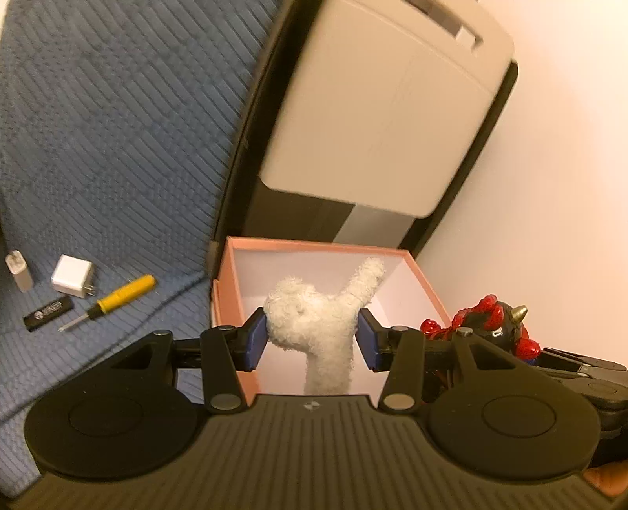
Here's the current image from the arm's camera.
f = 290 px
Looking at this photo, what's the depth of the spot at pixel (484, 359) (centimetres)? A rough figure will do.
8
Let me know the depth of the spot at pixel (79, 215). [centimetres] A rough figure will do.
30
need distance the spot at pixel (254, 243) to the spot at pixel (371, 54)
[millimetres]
262
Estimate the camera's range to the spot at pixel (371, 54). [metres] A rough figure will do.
0.26
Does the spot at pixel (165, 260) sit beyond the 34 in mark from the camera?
Nope
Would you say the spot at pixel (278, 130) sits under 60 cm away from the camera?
Yep
